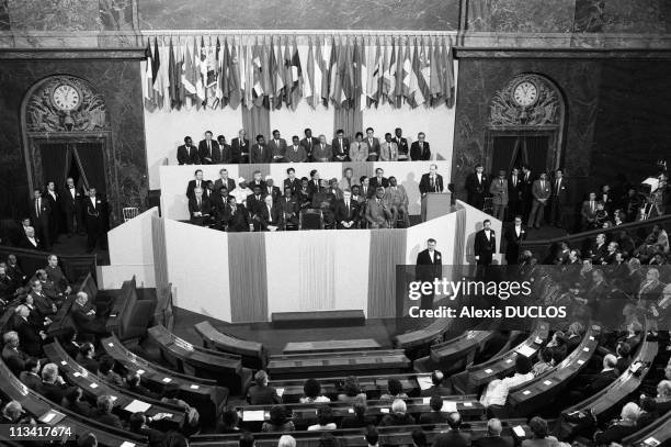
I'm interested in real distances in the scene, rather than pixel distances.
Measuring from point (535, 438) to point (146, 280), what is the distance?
9.64m

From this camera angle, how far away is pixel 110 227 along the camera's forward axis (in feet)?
61.9

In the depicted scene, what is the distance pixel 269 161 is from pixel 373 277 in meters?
4.71

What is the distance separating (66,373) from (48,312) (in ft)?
10.0

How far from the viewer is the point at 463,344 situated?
12.4 m

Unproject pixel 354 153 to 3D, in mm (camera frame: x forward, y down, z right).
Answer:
(17750, -1680, 459)

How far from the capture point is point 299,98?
18875 mm

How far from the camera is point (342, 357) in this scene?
40.5ft

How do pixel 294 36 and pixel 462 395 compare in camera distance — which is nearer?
pixel 462 395

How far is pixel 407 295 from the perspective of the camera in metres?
14.9

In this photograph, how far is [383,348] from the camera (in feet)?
42.4

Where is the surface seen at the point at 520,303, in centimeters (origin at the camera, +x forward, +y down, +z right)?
(1422, 153, 354)

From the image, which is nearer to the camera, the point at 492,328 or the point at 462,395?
the point at 462,395

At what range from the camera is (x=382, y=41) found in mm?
18750

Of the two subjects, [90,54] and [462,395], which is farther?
[90,54]

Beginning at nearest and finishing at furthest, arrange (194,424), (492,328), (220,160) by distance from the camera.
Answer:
(194,424)
(492,328)
(220,160)

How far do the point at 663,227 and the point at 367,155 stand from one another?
6.73 metres

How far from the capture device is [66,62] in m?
17.7

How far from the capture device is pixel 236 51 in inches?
720

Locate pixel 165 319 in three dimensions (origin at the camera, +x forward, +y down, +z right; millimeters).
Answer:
(13844, 1781, -3183)

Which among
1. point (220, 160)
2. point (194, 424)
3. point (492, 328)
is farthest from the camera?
point (220, 160)

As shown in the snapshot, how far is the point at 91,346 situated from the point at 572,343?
7.28 m

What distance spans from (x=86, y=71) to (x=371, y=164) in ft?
23.7
